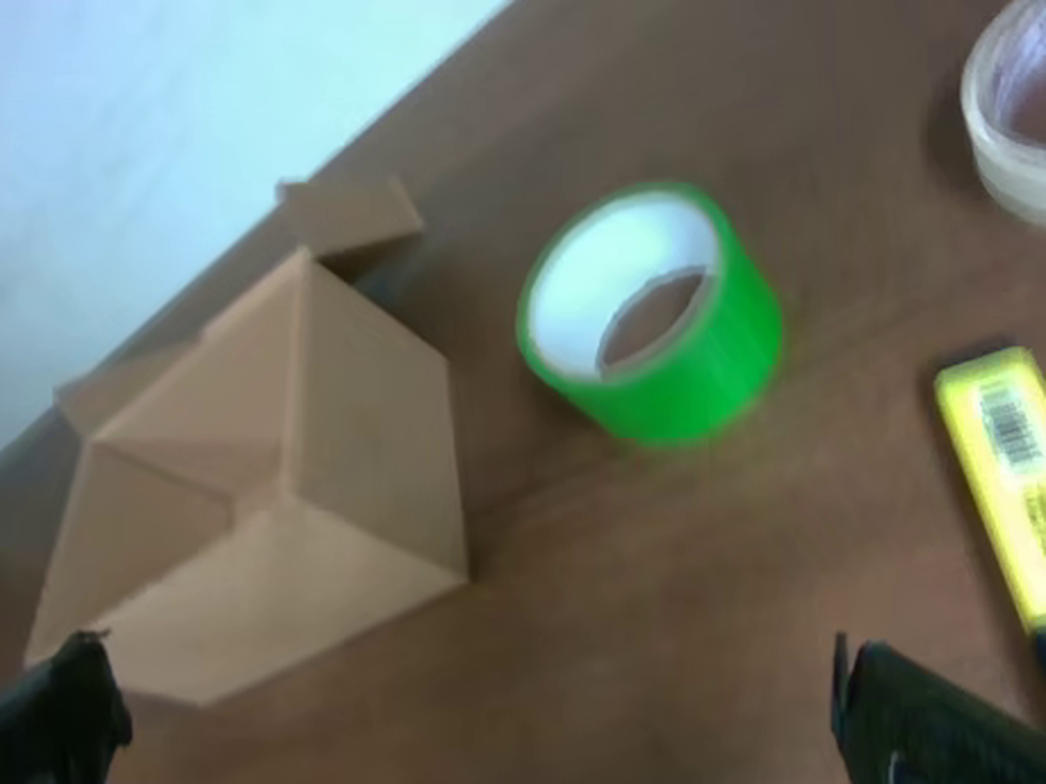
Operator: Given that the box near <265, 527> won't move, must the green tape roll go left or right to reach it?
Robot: left
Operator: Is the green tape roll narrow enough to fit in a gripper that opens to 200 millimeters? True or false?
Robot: true
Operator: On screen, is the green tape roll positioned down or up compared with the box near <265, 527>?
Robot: up
